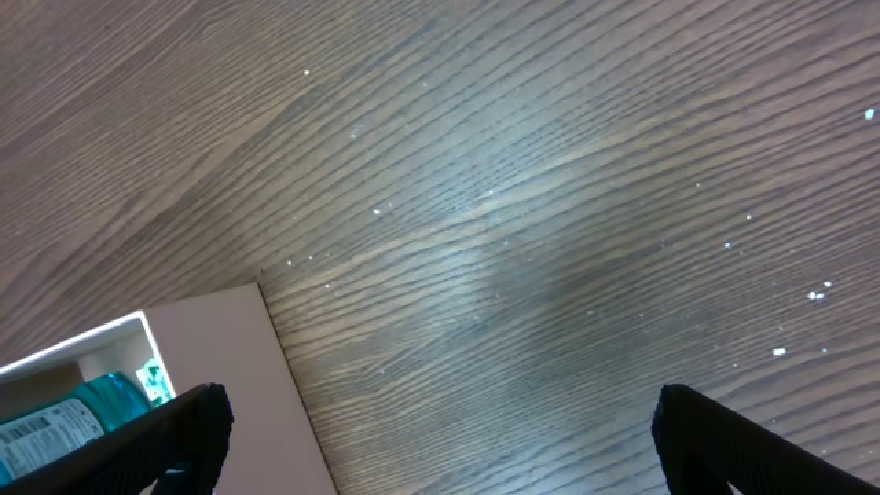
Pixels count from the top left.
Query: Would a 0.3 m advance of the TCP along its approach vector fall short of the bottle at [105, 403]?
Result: Nope.
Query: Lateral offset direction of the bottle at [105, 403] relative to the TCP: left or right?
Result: Left.
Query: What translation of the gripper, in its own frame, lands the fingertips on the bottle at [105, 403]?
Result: Left by 0.249 m, then down by 0.173 m, then forward by 0.178 m.
